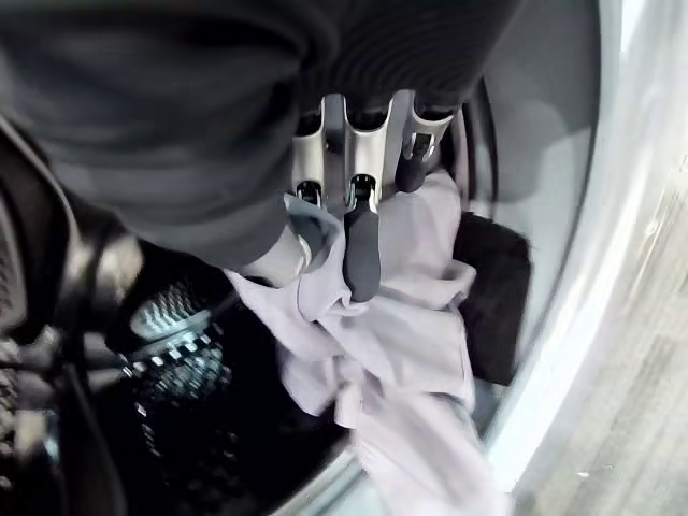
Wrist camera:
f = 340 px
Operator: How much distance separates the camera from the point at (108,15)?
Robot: ~1.3 inches.
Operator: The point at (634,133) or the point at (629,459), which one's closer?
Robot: The point at (634,133).
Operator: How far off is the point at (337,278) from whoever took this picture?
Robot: ~4.1 inches.
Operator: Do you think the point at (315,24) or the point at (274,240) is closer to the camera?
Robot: The point at (315,24).
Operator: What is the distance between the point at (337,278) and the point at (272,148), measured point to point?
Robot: ~2.0 inches.
